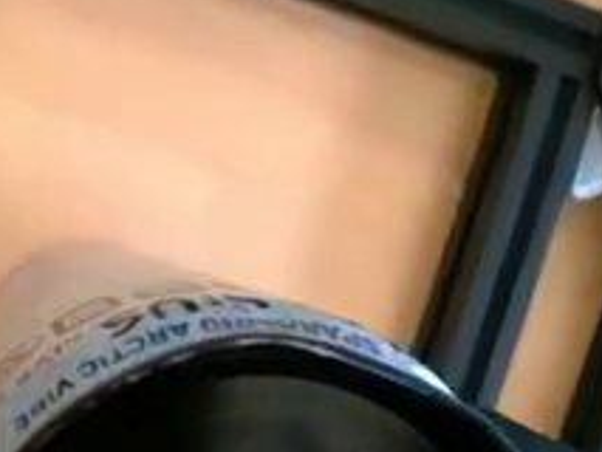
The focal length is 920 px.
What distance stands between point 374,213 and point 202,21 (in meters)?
0.073

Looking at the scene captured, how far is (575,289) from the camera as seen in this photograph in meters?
0.288

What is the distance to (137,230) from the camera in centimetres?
25.2

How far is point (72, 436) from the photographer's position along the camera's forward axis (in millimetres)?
72

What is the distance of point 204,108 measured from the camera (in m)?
0.259

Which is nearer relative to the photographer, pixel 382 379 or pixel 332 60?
pixel 382 379

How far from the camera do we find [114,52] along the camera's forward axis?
0.250m

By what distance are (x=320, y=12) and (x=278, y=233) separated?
0.063m

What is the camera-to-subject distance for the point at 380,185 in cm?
27.6

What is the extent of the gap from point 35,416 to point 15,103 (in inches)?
7.17

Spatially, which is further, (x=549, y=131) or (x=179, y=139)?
(x=549, y=131)

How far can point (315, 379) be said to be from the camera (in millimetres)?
78

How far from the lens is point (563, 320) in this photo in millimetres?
287

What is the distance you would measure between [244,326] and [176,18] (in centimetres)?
19.0

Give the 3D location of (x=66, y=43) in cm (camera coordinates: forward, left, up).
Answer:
(24.6, 6.3, 4.9)

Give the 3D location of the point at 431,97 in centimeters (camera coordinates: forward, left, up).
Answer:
(28.0, -3.5, 3.6)

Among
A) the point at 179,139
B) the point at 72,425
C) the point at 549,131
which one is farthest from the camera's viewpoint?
the point at 549,131

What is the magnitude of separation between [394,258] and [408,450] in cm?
19.9

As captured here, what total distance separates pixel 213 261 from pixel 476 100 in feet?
0.297

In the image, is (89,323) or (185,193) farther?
(185,193)

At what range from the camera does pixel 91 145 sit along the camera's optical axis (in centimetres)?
24.8

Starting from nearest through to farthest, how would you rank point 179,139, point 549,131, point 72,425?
point 72,425
point 179,139
point 549,131

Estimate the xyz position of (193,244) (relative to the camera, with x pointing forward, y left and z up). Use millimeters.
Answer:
(257, 31, -5)
